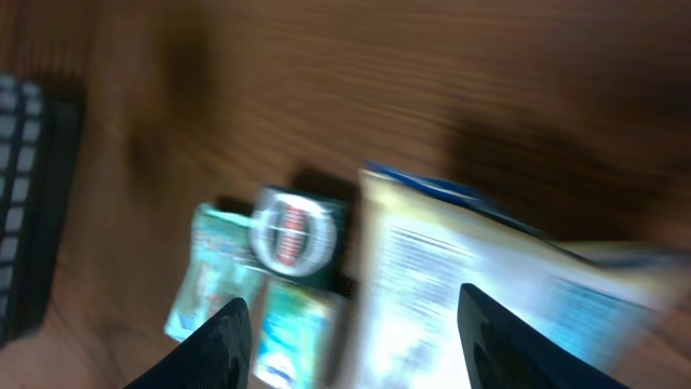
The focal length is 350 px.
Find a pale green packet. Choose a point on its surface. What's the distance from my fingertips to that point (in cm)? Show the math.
Where the fingertips would meet: at (341, 321), depth ~ 9.5 cm
Pale green packet: at (219, 280), depth ~ 26.9 cm
Ahead = object depth - fingertip depth = 26.9 - 9.5 = 17.4 cm
Right of the fingertips ~ -9.4 cm
Down from the fingertips ~ 3.2 cm
Straight-line distance = sqrt(ahead**2 + right**2 + down**2) = sqrt(17.4**2 + (-9.4)**2 + 3.2**2) = 20.0 cm
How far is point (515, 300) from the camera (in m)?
0.140
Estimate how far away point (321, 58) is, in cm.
27.4
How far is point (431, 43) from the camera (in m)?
0.232
